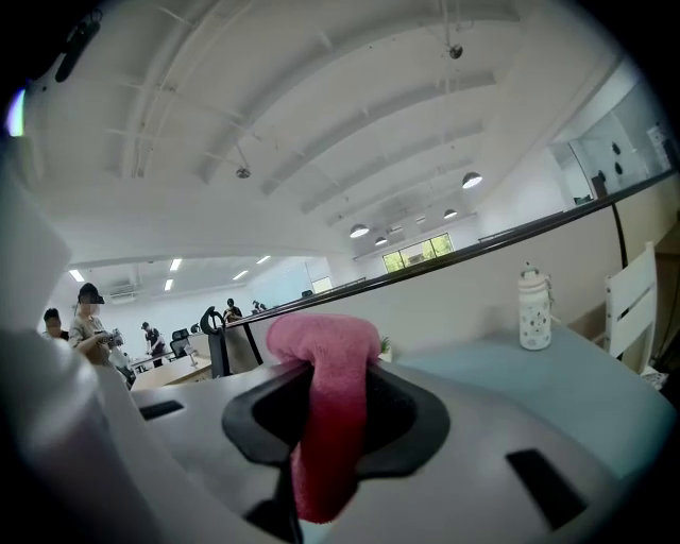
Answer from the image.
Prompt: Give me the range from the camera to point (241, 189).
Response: 2.8 m

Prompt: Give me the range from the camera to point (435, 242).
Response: 5.1 m

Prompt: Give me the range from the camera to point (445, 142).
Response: 2.8 m

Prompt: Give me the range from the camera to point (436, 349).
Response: 0.4 m

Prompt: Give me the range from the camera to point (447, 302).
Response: 0.4 m

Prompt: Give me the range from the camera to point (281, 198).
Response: 3.7 m

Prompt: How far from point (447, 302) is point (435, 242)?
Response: 5.8 m

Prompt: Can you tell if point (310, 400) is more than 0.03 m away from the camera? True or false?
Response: true

